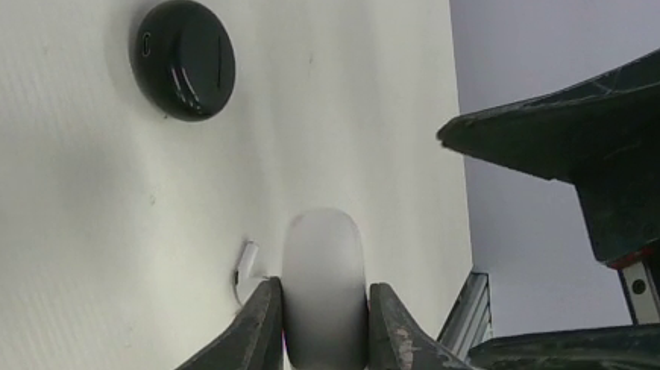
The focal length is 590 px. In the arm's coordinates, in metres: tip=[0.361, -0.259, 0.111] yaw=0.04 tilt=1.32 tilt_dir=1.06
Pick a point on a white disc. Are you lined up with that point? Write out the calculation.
White disc: pixel (323, 282)
Spot straight below the gripper: (46, 286)
Gap right in the image ≈ -0.012 m (as if seen from straight overhead; perspective puts the point's pixel right of the landing spot)
Gap up in the image ≈ 0.002 m
Image right, in the arm's axes = (cos(yaw), sin(yaw)) = (cos(0.04), sin(0.04)) = (0.999, 0.040)
Image up, in the arm's axes = (-sin(yaw), cos(yaw)) = (-0.040, 0.999)
Move = gap right × image right + gap up × image up = -0.012 × (0.999, 0.040) + 0.002 × (-0.040, 0.999) = (-0.012, 0.002) m
Target = tip + move = (0.361, -0.259) + (-0.012, 0.002) = (0.349, -0.257) m
Length of the move = √((-0.012)² + 0.002²) = 0.012 m
Lined up (within 0.02 m)? 0.012 < 0.02, so yes
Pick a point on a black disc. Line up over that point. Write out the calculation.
Black disc: pixel (182, 56)
Spot straight below the gripper: (46, 286)
Gap right in the image ≈ 0.040 m
Gap up in the image ≈ 0.087 m
Image right, in the arm's axes = (cos(yaw), sin(yaw)) = (cos(0.04), sin(0.04)) = (0.999, 0.040)
Image up, in the arm's axes = (-sin(yaw), cos(yaw)) = (-0.040, 0.999)
Move = gap right × image right + gap up × image up = 0.040 × (0.999, 0.040) + 0.087 × (-0.040, 0.999) = (0.036, 0.089) m
Target = tip + move = (0.361, -0.259) + (0.036, 0.089) = (0.397, -0.170) m
Length of the move = √(0.036² + 0.089²) = 0.096 m
Lined up already (within 0.02 m)? 0.096 ≥ 0.02, so no
